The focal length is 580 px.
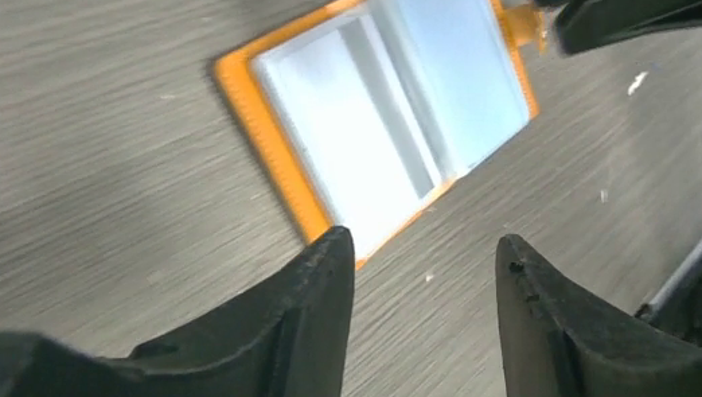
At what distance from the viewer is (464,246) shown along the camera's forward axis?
0.299 metres

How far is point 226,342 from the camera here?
0.080 m

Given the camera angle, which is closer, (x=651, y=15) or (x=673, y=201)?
(x=651, y=15)

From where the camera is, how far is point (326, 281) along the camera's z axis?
0.118 m

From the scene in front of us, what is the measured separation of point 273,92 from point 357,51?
4.2cm

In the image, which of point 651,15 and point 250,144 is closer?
point 651,15

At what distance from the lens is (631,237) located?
39.1cm

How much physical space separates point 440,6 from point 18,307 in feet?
0.656

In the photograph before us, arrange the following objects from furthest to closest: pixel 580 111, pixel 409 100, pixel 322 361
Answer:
pixel 580 111
pixel 409 100
pixel 322 361

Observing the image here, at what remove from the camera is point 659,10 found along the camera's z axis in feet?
0.530

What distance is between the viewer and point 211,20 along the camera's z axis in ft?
0.719

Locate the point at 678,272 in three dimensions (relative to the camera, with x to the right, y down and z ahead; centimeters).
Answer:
(26.1, 6.0, 43.3)

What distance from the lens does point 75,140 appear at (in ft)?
0.649

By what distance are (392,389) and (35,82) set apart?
0.191 meters

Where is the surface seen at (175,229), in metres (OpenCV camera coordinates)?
(-0.061, 0.011, 0.217)

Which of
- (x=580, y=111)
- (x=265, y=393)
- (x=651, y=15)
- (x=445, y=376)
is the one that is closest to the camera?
(x=265, y=393)

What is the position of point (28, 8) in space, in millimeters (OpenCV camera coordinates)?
(-97, -58, 189)

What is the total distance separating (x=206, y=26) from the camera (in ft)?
0.717

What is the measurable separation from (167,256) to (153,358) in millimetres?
151

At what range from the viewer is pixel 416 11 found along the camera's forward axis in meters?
0.256

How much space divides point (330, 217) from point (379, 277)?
0.045 meters

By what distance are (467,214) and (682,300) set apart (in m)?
0.242

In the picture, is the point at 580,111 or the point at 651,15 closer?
the point at 651,15
